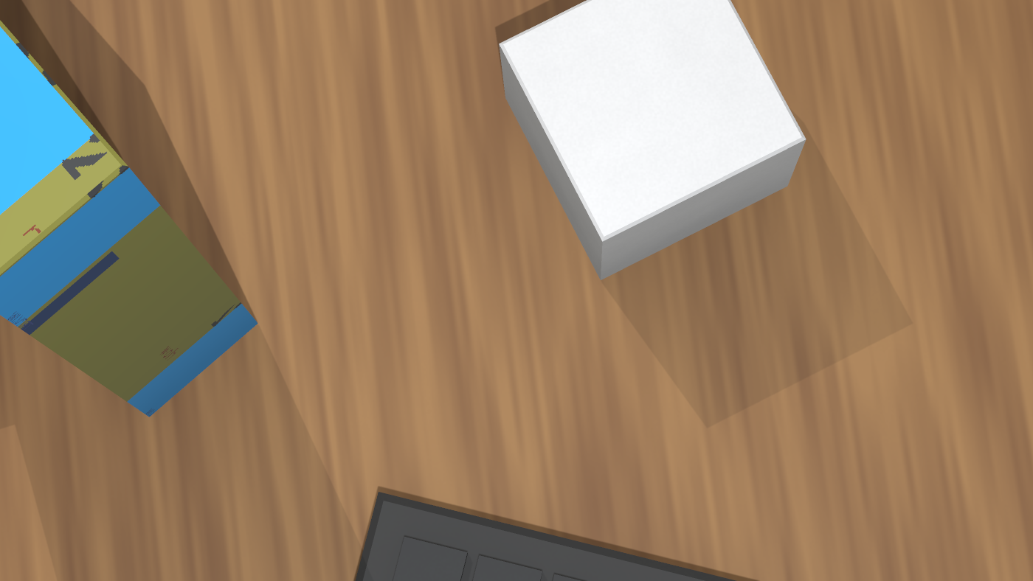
Query: What's the length of the vector from the spot at pixel <498, 374> to the cube at <649, 120>? A rough figure will do.
Result: Approximately 85 millimeters.
Query: Depth estimate for the spot at pixel <54, 88>, please. A rough figure will do.
Result: Approximately 450 millimeters.
Query: The spot at pixel <634, 209> is how far from the spot at pixel <277, 10>? A rough figure will do.
Result: Approximately 125 millimeters.
